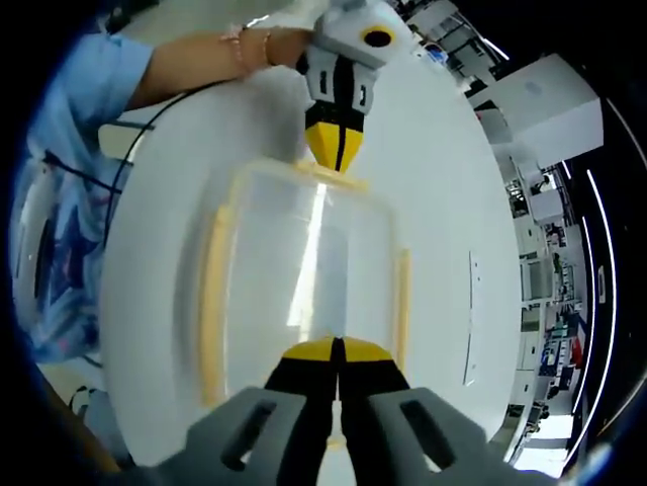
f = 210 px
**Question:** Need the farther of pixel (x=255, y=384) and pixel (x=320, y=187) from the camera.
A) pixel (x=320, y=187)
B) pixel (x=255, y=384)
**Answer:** A) pixel (x=320, y=187)

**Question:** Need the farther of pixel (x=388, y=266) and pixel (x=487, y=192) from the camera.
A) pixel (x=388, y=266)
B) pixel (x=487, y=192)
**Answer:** B) pixel (x=487, y=192)

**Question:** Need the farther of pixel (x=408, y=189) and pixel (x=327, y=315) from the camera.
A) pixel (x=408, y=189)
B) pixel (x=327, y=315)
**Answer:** A) pixel (x=408, y=189)

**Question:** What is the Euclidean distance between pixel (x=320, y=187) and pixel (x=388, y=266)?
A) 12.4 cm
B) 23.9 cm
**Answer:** A) 12.4 cm

